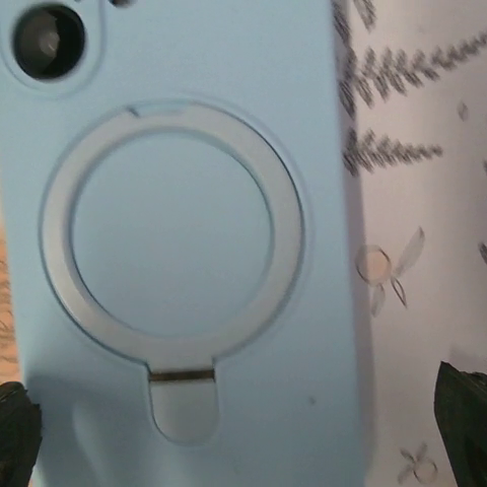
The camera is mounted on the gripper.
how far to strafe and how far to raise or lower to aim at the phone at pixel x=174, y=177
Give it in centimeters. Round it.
Left by 2 cm, then up by 5 cm
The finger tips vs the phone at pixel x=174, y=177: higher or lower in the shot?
Lower
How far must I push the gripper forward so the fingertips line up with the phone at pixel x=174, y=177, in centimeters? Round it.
About 2 cm
